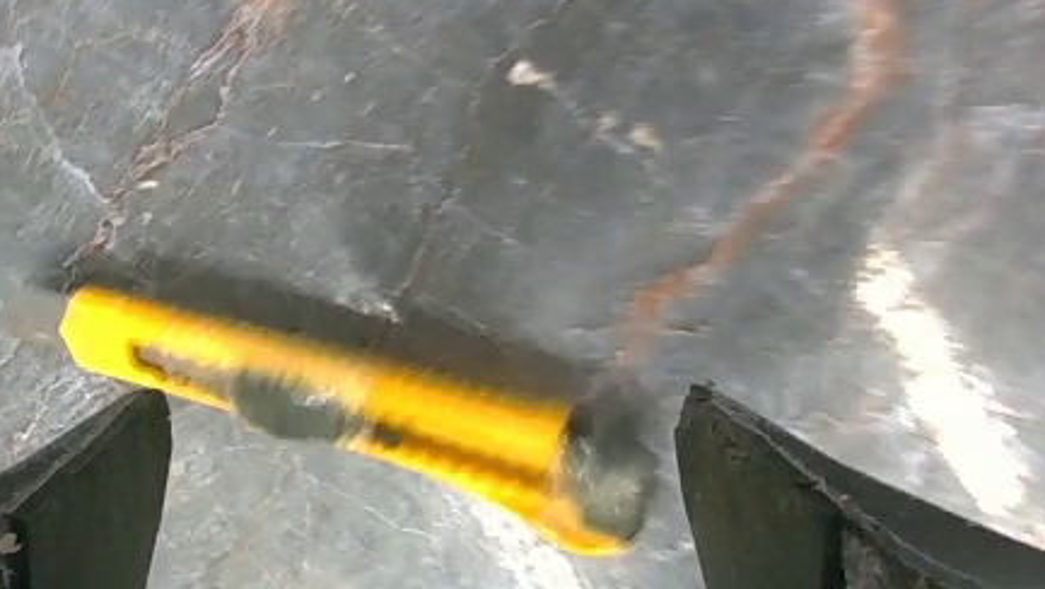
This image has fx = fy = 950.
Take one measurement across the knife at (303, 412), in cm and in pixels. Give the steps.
Physical size ~ 12.6 cm
Edge pixels: (76, 362), (649, 489)
Size in the image = sqrt((649 - 76)**2 + (489 - 362)**2) = 587 px
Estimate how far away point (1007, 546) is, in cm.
8.8
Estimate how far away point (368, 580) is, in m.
0.212
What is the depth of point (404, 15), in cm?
18.1
